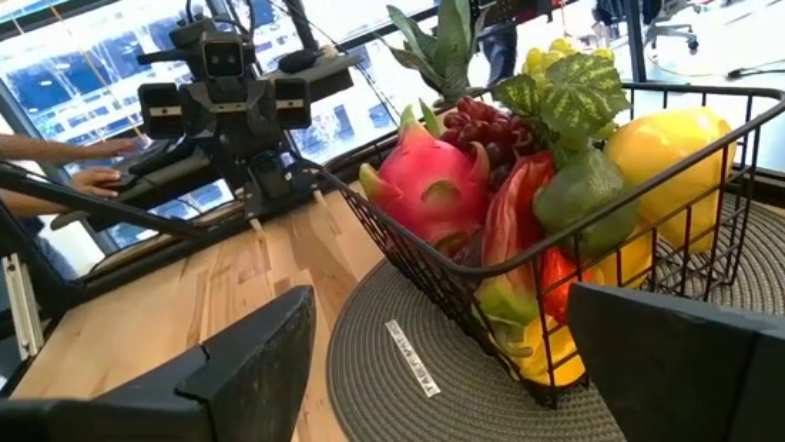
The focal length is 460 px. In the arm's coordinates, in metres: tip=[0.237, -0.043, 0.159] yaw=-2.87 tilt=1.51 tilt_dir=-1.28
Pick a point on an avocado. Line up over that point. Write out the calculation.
Avocado: pixel (586, 186)
Spot straight below the gripper: below the picture
Offset right in the picture ≈ 0.080 m
Offset up in the picture ≈ 0.145 m
Picture right, in the arm's axes = (cos(yaw), sin(yaw)) = (cos(-2.87), sin(-2.87)) = (-0.963, -0.268)
Picture up, in the arm's axes = (-sin(yaw), cos(yaw)) = (0.268, -0.963)
Move = offset right * picture right + offset up * picture up = 0.080 * (-0.963, -0.268) + 0.145 * (0.268, -0.963) = (-0.038, -0.161) m
New position = tip + move = (0.237, -0.043) + (-0.038, -0.161) = (0.199, -0.204) m
Distance to move = sqrt((-0.038)^2 + (-0.161)^2) = 0.165 m
Lined up already (within 0.02 m)? 0.165 >= 0.02, so no
